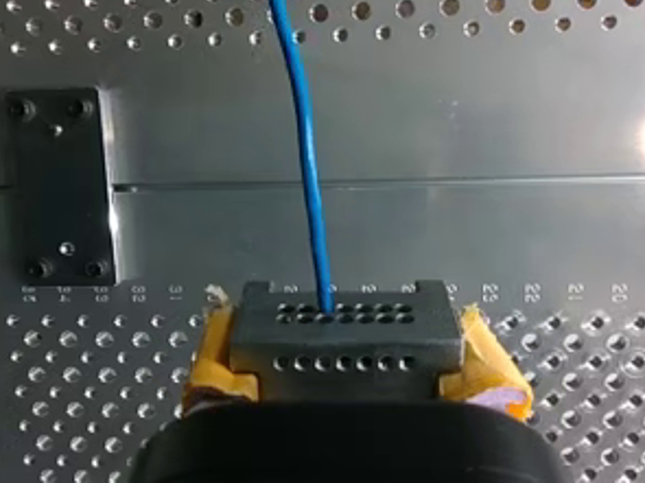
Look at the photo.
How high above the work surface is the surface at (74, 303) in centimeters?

0.0 cm

